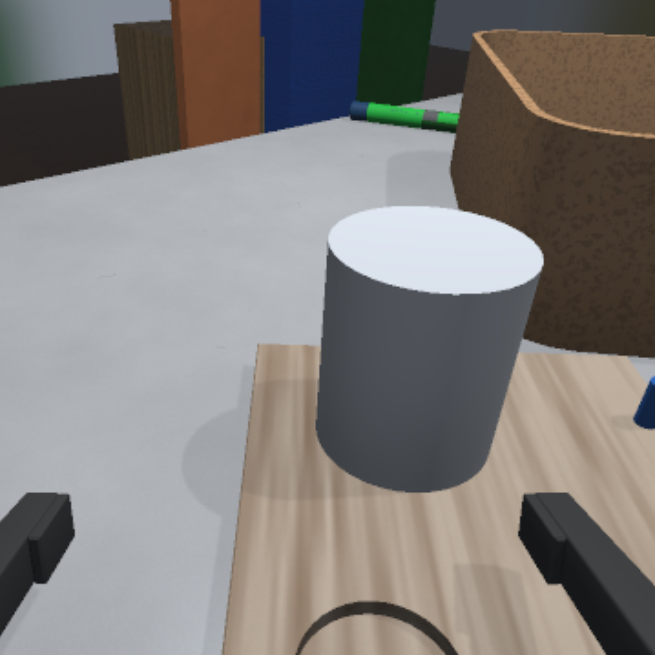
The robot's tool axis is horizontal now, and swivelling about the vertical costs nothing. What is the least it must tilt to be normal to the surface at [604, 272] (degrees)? 0
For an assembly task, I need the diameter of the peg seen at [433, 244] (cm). 5
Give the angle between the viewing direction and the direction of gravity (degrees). 59
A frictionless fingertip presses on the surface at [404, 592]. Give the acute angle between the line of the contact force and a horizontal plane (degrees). 90
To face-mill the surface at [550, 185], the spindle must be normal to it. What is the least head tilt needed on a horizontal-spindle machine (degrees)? 0
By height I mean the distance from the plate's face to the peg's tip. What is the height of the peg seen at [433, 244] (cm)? 6
